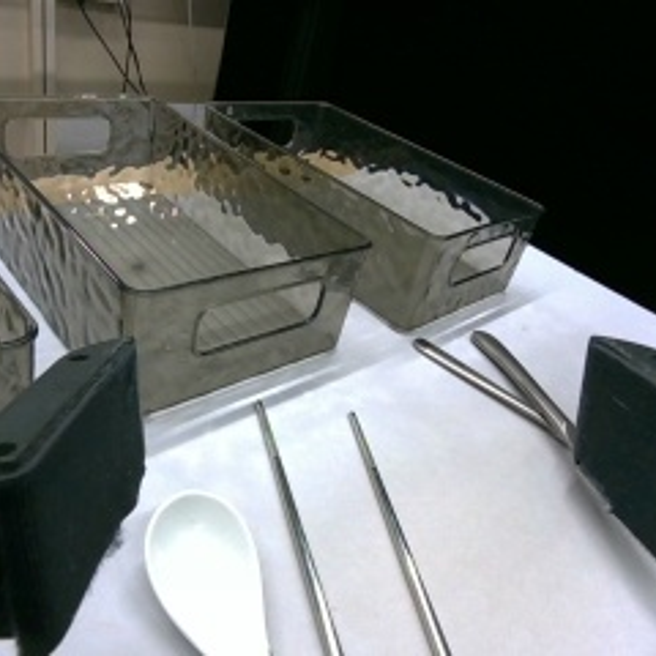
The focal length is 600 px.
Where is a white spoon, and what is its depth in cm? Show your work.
Position in the image: (203, 569)
Opposite edges: (150, 581), (259, 569)
Apparent span = √((259 − 150)² + (581 − 569)²) = 110 px
Actual span ≈ 4.1 cm
Depth = focal length × actual span / apparent span = 600 × 4.1 / 110 = 22.4 cm
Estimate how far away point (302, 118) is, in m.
0.594
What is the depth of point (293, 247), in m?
0.396
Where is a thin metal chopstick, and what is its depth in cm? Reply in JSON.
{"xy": [425, 608], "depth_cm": 24.5}
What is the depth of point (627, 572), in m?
0.287
